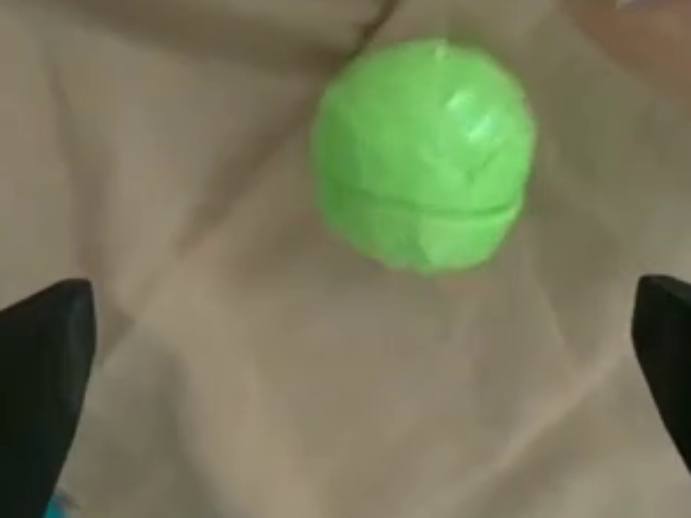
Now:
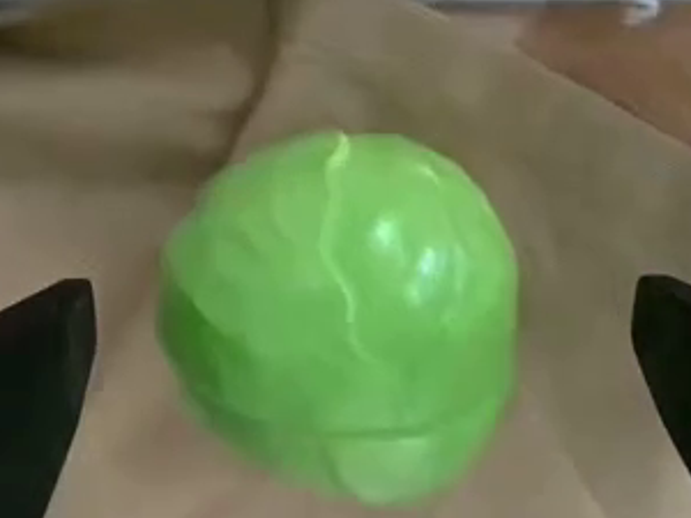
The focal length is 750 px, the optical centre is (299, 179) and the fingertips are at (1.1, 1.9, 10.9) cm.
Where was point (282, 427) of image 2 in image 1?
[391, 200]
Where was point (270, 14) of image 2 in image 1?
out of view
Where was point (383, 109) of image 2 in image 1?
[464, 36]
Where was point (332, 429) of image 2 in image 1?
[422, 204]
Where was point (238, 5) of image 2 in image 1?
out of view
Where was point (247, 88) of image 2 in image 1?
[378, 12]
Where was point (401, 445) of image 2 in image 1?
[458, 225]
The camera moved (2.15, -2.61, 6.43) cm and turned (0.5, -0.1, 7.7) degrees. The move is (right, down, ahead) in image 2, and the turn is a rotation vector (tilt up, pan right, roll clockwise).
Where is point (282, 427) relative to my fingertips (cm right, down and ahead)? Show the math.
Match in image 1: (391, 200)
Lens distortion: small
Corrected for the turn = (391, 200) rotated by (-0.5, 0.1, -7.7) degrees = (395, 194)
Shift in y = 194 - 427 = -233 px
Pixels from centre = 194 - 179 = 15 px
Depth = (focal length * move down - pixels from centre * move ahead) / shift = (750 * (-2.61) - 15 * 6.43) / (-233) = (-1957.5 - 96.45) / (-233) = -2053.95 / (-233) = 8.8 cm
Right of the camera = (x - centre x) * depth / focal length = (282 - 299) * 8.8 / 750 = -0.2 cm
Down from the camera = (y - centre y) * depth / focal length = (427 - 179) * 8.8 / 750 = 2.9 cm
Offset = (right, down, depth) - fingertips = (-0.2, 2.9, 8.8) - (1.1, 1.9, 10.9) = (-1.3, 1.0, -2.1) cm
Is that point where the fingertips would close? yes
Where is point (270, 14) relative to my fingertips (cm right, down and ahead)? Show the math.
Match in image 1: out of view, so can't triangulate
Depth by eye ~ 10.5 cm
Right of the camera = (x - centre x) * depth / focal length = (270 - 299) * 10.5 / 750 = -0.4 cm
Down from the camera = (y - centre y) * depth / focal length = (14 - 179) * 10.5 / 750 = -2.3 cm
Offset = (right, down, depth) - fingertips = (-0.4, -2.3, 10.5) - (1.1, 1.9, 10.9) = (-1.5, -4.2, -0.4) cm
Is that point where the fingertips would close? no
